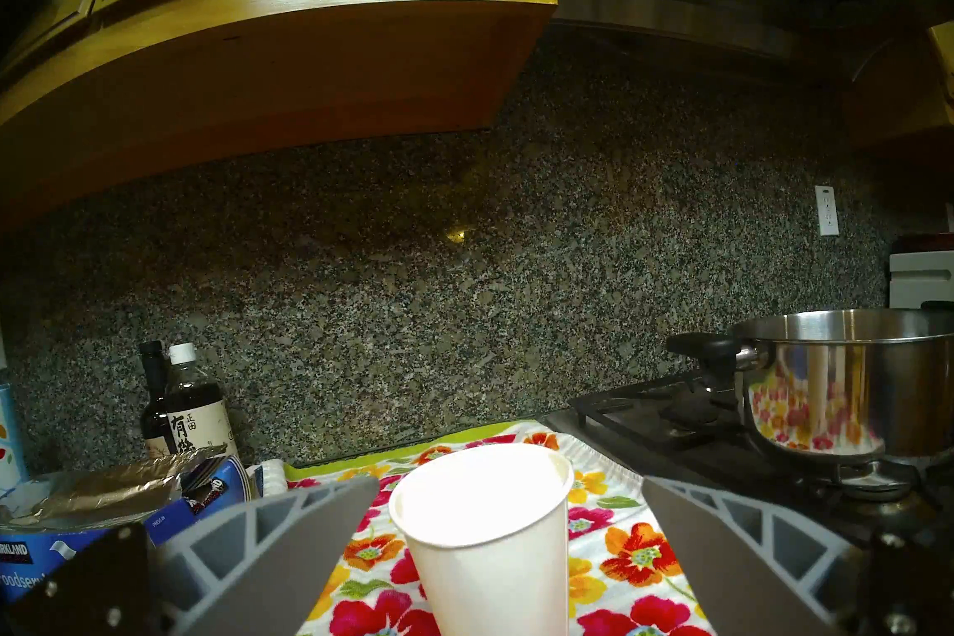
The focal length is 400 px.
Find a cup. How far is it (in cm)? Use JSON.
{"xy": [490, 582], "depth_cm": 14.8}
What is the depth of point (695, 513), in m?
0.085
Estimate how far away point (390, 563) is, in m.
0.311
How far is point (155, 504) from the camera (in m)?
0.275
